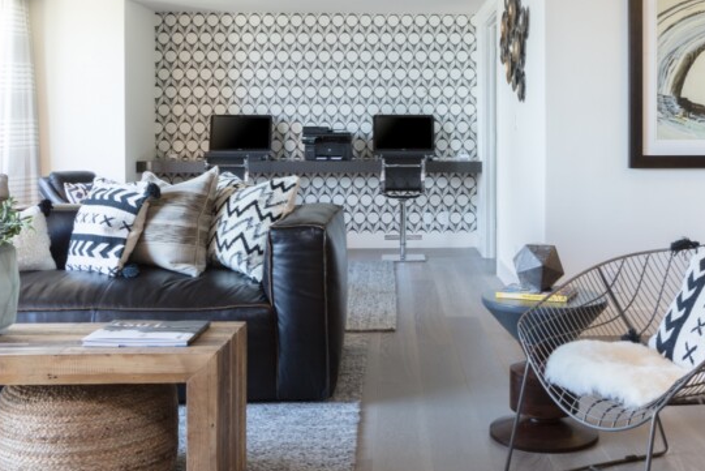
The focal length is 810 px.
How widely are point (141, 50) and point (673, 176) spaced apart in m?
4.92

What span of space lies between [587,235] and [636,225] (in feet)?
0.89

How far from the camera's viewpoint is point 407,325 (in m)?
4.51

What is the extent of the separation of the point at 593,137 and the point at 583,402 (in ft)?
5.37

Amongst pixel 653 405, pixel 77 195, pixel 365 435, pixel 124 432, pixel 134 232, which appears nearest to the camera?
pixel 653 405

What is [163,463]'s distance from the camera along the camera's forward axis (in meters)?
2.39

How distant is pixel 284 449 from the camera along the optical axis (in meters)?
2.70

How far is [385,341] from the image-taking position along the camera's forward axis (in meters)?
4.15

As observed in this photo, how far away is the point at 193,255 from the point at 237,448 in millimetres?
1154

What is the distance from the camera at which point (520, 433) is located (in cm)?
272

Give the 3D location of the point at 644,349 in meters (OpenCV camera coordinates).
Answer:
(0.86, 0.33, 2.35)

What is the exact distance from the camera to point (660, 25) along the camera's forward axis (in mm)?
4016

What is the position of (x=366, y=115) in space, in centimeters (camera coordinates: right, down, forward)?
(14, -111, 743)

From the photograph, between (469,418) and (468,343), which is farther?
(468,343)

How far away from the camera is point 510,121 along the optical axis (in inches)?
215

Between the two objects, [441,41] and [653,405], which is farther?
[441,41]

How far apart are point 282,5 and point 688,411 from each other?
5193 millimetres

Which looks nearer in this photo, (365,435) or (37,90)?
(365,435)

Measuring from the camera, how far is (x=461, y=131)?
7359 millimetres

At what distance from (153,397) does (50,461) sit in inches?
11.3

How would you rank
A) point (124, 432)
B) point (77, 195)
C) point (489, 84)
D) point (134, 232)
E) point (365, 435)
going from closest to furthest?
point (124, 432) < point (365, 435) < point (134, 232) < point (77, 195) < point (489, 84)

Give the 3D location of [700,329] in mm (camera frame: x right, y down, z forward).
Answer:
(990, 267, 2256)

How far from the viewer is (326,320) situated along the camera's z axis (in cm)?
309
